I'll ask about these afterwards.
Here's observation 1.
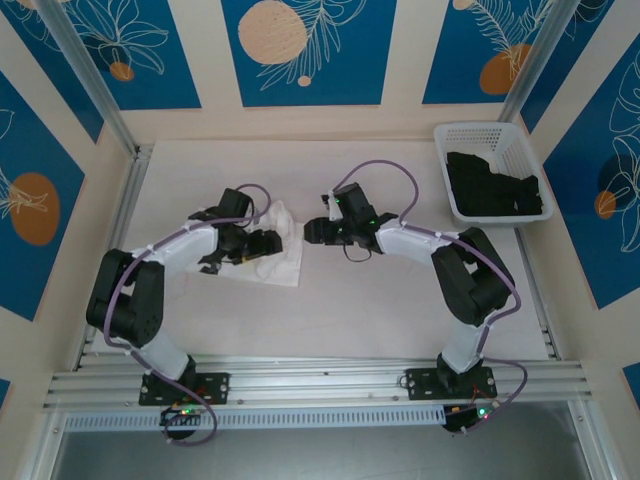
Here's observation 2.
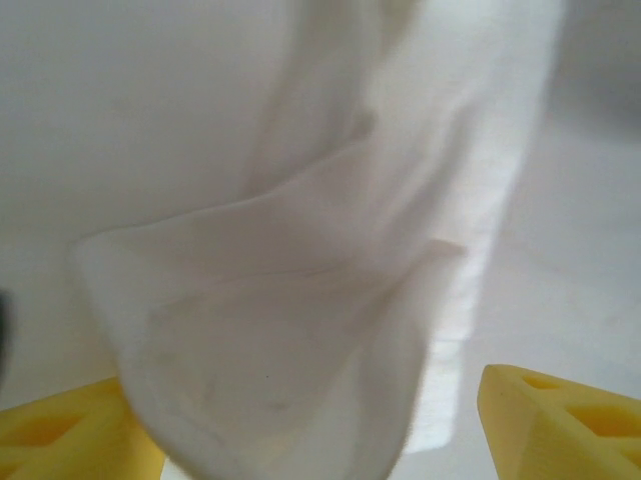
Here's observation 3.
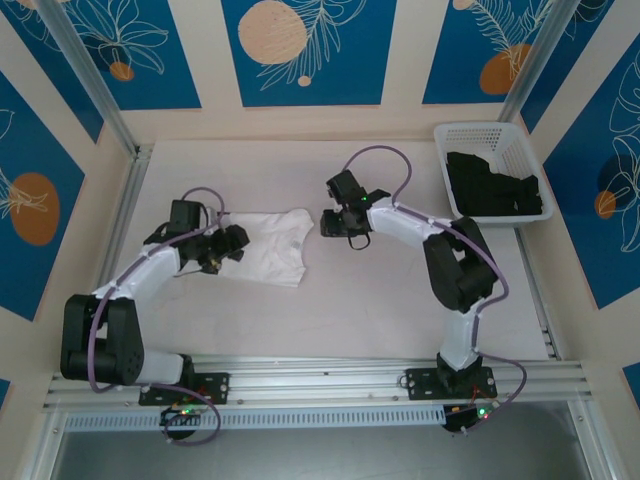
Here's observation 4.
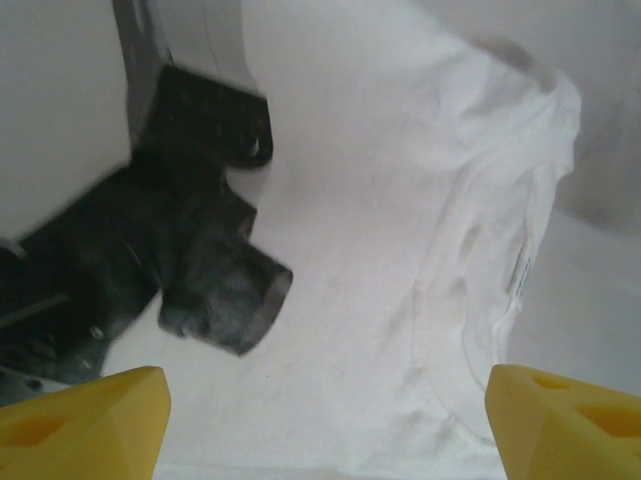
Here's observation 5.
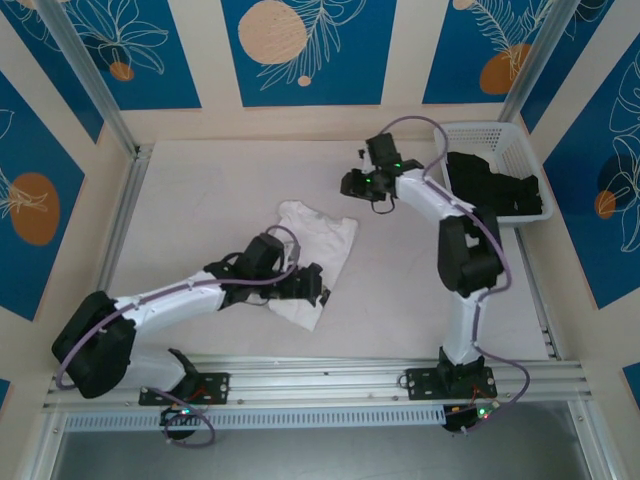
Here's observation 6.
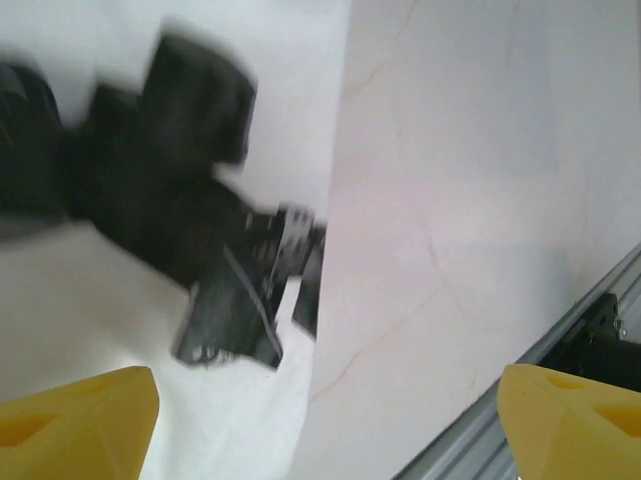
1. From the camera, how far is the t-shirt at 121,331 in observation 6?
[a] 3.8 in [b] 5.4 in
b
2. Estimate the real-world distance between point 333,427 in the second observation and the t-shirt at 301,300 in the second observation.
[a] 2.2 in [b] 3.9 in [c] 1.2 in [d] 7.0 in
a
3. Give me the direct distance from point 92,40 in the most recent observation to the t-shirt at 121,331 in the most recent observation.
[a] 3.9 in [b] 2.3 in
a
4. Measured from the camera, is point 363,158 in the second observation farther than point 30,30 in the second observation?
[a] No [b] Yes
b
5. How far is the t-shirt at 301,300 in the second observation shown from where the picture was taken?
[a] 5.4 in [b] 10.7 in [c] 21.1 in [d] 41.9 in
a
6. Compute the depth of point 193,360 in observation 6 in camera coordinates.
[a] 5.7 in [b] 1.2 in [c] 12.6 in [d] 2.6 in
a
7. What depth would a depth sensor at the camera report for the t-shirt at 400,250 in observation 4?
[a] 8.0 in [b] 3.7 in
a
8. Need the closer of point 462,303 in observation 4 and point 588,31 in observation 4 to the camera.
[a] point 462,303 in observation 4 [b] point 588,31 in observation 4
a
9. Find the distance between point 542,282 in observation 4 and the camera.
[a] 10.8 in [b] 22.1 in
a
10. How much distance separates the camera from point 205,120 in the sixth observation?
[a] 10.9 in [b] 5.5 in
b
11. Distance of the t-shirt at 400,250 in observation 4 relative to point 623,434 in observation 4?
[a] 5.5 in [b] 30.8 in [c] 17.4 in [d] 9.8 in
a
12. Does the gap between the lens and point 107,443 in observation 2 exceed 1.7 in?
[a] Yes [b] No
a
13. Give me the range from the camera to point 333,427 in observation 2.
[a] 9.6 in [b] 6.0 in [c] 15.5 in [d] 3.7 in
b
